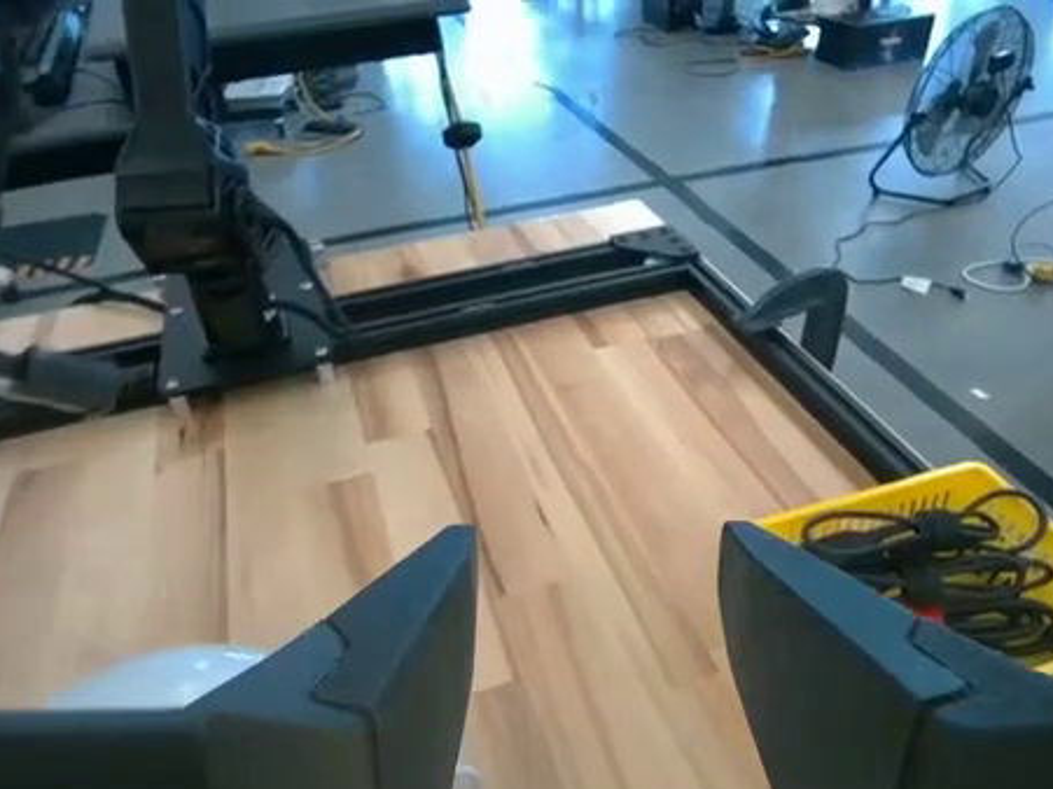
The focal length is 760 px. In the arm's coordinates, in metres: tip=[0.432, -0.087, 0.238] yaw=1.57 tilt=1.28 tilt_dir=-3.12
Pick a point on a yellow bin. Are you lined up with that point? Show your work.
Yellow bin: pixel (960, 556)
Going straight down, the gripper lands: below the image
Offset right in the image: about 0.183 m
Offset up in the image: about 0.170 m
Image right, in the arm's axes = (cos(yaw), sin(yaw)) = (cos(1.57), sin(1.57)) = (0.001, 1.000)
Image up, in the arm's axes = (-sin(yaw), cos(yaw)) = (-1.000, 0.001)
Move = offset right * image right + offset up * image up = 0.183 * (0.001, 1.000) + 0.170 * (-1.000, 0.001) = (-0.170, 0.183) m
Target = tip + move = (0.432, -0.087) + (-0.170, 0.183) = (0.262, 0.096) m
Distance to move = sqrt((-0.170)^2 + 0.183^2) = 0.250 m
Lined up (within 0.02 m)? 0.250 >= 0.02, so no
